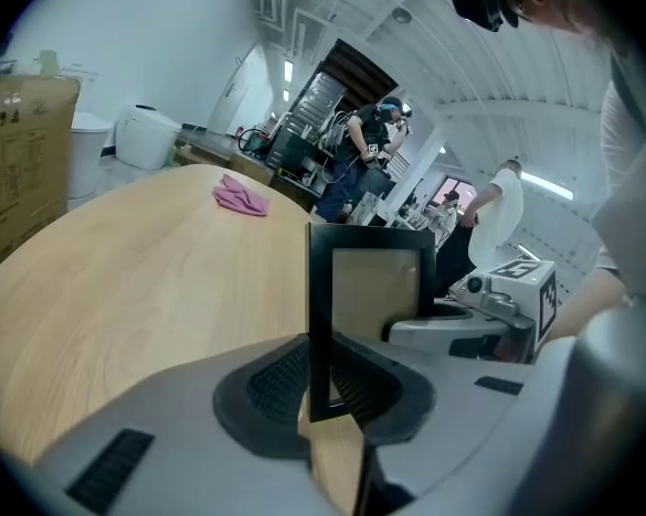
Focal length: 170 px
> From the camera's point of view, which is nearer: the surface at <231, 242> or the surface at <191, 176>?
the surface at <231, 242>
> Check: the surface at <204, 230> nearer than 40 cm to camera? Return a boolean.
true
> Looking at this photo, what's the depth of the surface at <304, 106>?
184.9 cm
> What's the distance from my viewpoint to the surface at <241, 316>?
17.9 cm
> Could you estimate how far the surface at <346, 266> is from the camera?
11.3 cm
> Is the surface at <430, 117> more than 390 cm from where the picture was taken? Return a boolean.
false
